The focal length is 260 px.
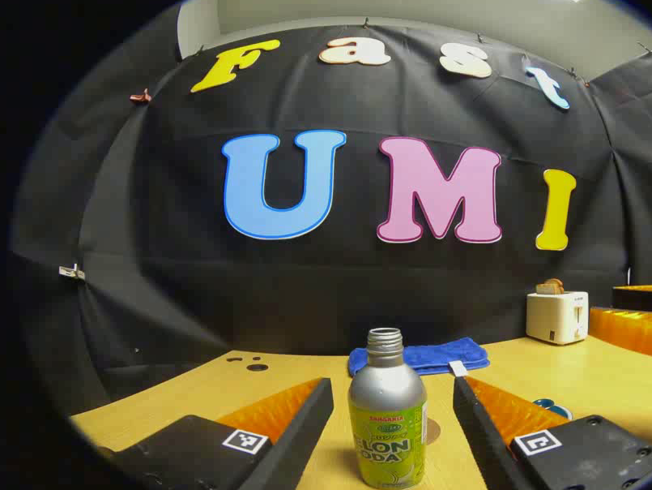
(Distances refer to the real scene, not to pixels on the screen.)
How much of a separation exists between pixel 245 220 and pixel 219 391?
0.349m

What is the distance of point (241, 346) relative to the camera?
1.682 ft

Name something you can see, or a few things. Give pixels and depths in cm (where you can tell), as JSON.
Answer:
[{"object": "folded blue cloth", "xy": [418, 356], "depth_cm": 41.4}, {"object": "brown coaster", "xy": [433, 431], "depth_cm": 19.1}, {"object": "wooden table", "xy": [606, 371], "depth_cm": 17.3}, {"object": "silver water bottle", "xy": [387, 419]}, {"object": "white toaster", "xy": [557, 315], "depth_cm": 37.0}]

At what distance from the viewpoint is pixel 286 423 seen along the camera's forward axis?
0.294ft

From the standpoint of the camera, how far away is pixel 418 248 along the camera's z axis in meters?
0.473

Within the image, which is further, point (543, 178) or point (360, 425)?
point (543, 178)

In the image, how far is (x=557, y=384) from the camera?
0.681 feet

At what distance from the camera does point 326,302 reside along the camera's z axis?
19.08 inches

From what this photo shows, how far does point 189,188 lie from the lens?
541mm

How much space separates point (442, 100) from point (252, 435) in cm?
66.5

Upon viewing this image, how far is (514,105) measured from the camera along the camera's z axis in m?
0.462

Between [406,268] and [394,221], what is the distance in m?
0.102

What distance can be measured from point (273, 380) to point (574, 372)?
1.622 ft

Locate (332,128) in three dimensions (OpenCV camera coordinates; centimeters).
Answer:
(-0.2, -26.7, 48.8)

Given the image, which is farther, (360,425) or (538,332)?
(538,332)

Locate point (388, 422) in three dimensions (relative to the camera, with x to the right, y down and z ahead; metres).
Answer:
(0.027, 0.116, 0.116)

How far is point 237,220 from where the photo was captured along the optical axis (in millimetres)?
509

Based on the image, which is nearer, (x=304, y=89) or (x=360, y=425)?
(x=360, y=425)
